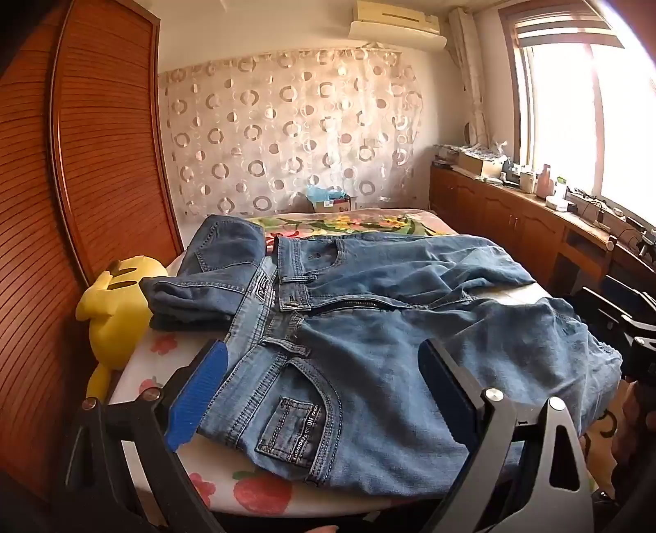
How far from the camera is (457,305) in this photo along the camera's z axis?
292 mm

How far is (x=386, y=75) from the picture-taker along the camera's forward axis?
1580 millimetres

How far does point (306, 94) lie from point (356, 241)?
182.3 centimetres

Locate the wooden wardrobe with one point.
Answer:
[82,164]

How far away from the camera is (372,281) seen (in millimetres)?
364

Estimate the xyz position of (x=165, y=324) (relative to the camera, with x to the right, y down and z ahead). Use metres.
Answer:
(-0.214, 0.064, 0.296)

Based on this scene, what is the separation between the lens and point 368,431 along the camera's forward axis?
179 mm

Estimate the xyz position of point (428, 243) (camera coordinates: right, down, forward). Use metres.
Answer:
(0.196, -0.063, 0.439)

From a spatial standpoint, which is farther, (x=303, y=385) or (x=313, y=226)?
(x=313, y=226)

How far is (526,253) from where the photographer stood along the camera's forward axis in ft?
3.826

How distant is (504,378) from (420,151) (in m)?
2.241

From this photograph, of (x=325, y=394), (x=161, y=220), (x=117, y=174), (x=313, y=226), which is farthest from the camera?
(x=313, y=226)

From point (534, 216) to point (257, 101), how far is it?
6.881 ft

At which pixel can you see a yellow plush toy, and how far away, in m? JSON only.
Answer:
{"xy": [118, 312], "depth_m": 0.421}

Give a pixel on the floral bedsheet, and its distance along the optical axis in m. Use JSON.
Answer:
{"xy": [348, 222], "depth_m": 1.379}

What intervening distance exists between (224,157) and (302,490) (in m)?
2.152

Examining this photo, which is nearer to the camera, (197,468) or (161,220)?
(197,468)

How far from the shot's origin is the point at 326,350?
25.0cm

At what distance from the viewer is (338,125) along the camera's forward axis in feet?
5.895

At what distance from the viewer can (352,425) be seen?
0.606ft
